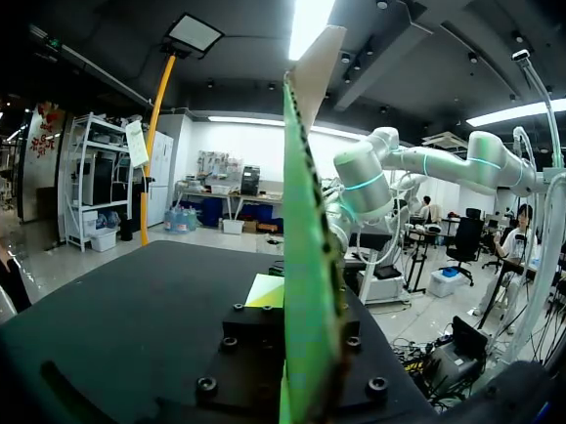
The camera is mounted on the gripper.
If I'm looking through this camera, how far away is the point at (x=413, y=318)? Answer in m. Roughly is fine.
Looks like 1.4 m.

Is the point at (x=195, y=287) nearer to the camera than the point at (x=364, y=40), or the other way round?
Looks like the point at (x=195, y=287).

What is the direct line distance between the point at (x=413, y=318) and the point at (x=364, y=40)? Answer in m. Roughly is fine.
I'd say 3.6 m.

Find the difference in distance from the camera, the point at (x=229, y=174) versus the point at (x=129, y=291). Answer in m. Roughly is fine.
It's 4.3 m farther away.

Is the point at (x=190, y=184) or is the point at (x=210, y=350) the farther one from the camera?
The point at (x=190, y=184), by depth.

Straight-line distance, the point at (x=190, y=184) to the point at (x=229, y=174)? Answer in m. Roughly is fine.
Somewhere around 0.9 m.

